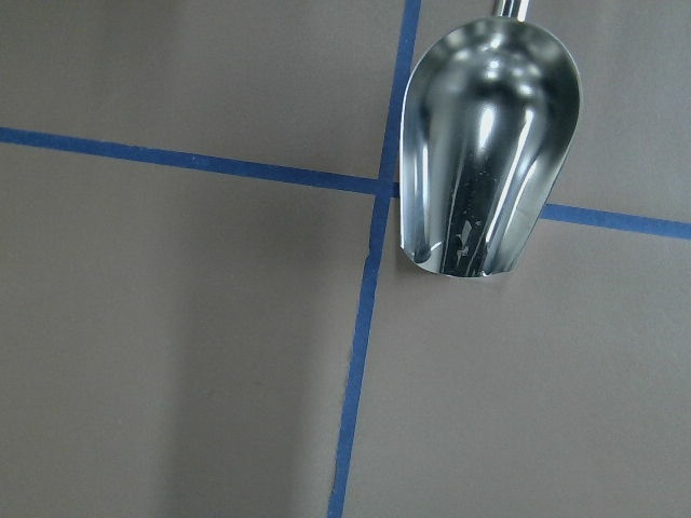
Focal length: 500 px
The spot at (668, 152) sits 31.2 cm from the camera.
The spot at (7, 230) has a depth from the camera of 33.8 cm.
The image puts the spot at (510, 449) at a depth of 32.4 cm.
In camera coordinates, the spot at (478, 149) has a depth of 29.0 cm.
